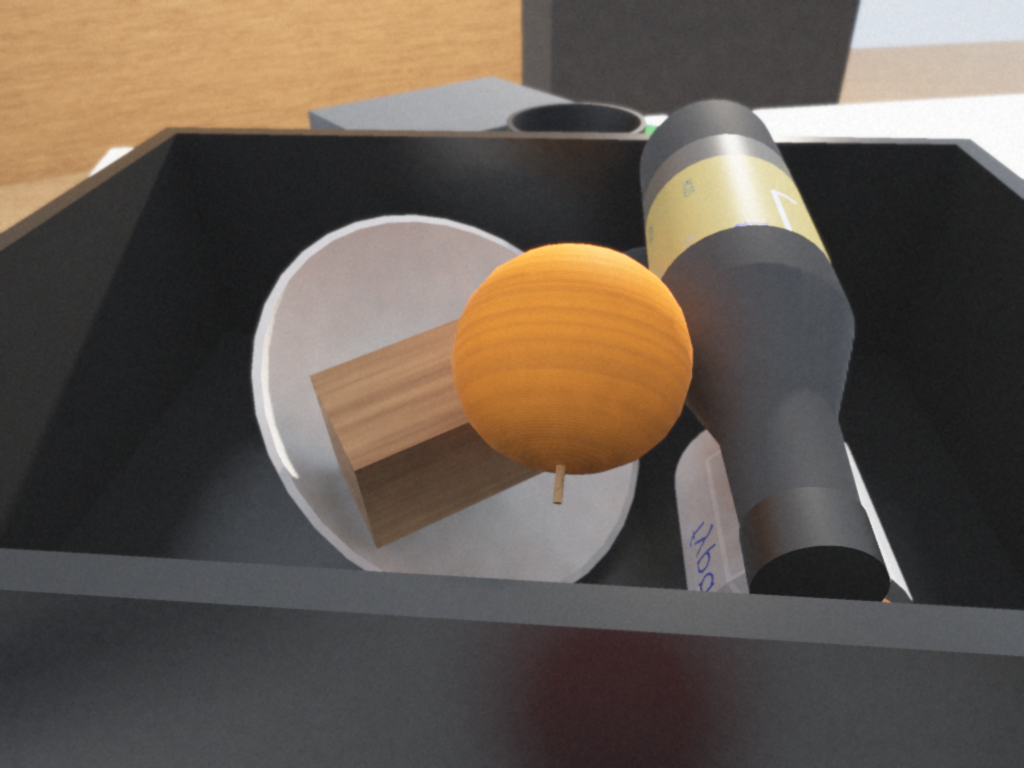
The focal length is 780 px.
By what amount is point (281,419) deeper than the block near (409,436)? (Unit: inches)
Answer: 1.4 inches
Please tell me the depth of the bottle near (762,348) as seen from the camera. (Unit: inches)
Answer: 8.4 inches
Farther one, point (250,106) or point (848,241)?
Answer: point (250,106)
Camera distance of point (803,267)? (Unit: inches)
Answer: 9.0 inches
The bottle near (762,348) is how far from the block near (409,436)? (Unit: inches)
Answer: 4.2 inches
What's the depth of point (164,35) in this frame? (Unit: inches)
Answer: 118.3 inches
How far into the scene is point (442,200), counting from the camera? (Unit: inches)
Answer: 15.9 inches
